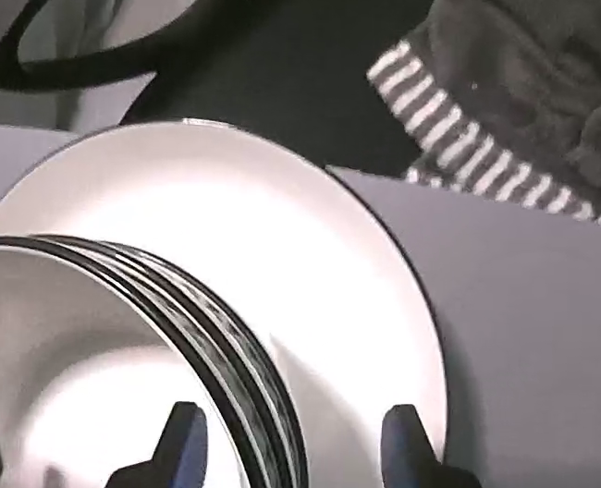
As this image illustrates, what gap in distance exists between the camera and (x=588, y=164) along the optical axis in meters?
0.357

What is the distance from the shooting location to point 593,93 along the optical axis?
0.349 meters

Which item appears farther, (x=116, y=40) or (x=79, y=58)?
(x=116, y=40)

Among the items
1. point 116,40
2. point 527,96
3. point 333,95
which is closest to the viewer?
point 527,96

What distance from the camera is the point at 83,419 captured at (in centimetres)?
14.1

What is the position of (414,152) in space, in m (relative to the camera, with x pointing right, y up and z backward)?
(0.084, 0.068, -0.411)

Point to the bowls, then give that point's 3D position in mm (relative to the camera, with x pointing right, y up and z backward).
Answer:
[56,384], at (-67, -38, -143)

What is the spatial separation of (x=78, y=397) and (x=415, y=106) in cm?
33.0

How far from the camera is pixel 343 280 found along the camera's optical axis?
0.525ft

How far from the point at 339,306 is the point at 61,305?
0.076 metres

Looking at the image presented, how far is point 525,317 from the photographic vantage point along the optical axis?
189 mm

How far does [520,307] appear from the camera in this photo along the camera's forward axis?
0.189 meters

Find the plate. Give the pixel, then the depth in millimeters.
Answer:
[343,273], 160 millimeters

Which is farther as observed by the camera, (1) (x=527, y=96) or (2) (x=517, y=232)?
(1) (x=527, y=96)

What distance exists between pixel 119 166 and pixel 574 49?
12.28 inches

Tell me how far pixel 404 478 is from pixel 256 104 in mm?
375

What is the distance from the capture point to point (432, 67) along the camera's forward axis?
1.316 ft

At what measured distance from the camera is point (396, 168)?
41.4 centimetres

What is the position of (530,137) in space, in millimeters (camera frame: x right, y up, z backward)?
(163, 78, -380)
